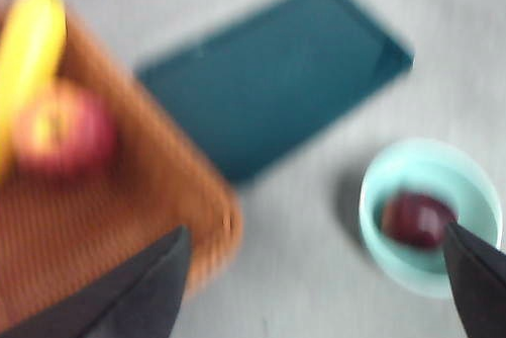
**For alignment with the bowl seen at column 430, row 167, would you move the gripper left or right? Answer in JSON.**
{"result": "right"}

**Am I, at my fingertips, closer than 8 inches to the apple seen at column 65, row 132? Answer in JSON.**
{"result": false}

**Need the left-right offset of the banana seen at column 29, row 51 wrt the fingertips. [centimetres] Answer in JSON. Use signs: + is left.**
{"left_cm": 21.9}

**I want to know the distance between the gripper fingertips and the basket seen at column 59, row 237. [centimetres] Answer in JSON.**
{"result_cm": 30.8}

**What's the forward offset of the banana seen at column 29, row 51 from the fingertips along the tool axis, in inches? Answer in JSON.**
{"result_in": 9.5}

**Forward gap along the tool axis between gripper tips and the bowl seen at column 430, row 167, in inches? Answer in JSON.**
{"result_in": 11.2}

